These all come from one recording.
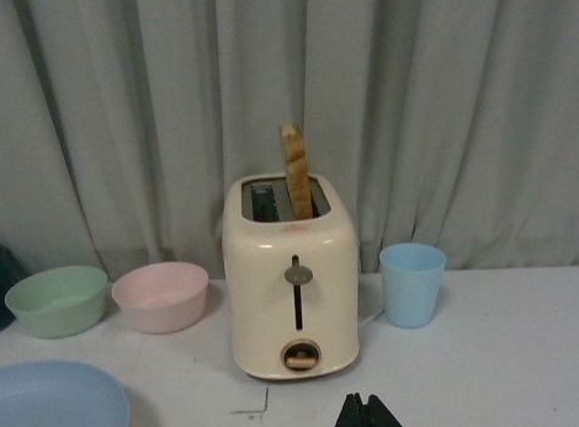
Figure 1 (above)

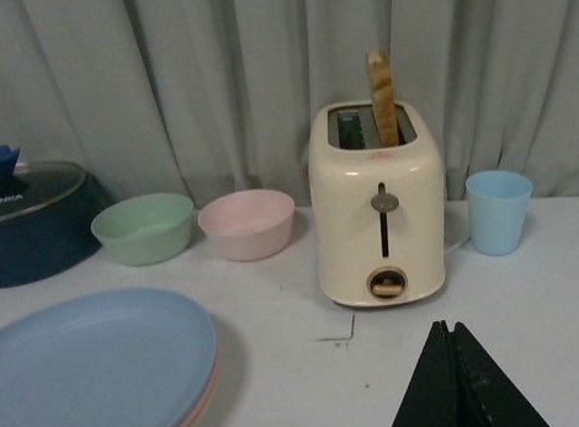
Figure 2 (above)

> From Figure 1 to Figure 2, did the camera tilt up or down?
Down.
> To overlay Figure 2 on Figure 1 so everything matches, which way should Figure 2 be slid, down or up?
Down.
